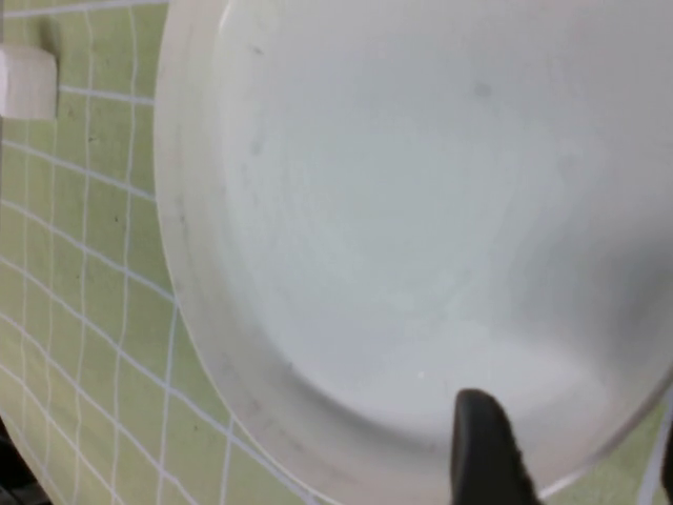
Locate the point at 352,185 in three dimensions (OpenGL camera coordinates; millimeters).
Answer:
(5, 23, -179)

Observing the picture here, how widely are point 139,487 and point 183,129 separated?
0.567 ft

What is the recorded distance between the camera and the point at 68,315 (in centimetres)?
34.8

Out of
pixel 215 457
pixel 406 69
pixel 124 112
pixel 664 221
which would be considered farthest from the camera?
pixel 124 112

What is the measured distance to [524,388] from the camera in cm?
14.3

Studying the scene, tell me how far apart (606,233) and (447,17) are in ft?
0.215

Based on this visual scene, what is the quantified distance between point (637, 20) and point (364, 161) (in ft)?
0.244

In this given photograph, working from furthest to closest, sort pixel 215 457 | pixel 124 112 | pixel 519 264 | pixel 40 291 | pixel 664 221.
pixel 40 291 > pixel 124 112 > pixel 215 457 > pixel 519 264 > pixel 664 221

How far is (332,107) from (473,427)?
0.111 meters

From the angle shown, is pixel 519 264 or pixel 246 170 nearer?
pixel 519 264

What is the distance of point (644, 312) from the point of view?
0.123 metres

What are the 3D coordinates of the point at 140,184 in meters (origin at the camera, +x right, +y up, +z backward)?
(-0.084, 0.035, -0.277)

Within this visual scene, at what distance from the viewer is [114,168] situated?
0.294 m

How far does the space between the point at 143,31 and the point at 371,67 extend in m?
0.136

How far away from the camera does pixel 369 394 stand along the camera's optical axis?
0.180 metres

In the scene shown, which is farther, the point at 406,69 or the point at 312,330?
the point at 312,330

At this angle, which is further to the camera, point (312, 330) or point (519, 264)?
point (312, 330)

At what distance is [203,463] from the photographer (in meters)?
0.253

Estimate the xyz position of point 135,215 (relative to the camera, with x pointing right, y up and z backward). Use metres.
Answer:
(-0.088, 0.022, -0.282)

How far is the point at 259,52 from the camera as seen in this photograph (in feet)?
0.674

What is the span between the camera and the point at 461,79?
0.151 m

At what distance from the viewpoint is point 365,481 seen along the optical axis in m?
0.171
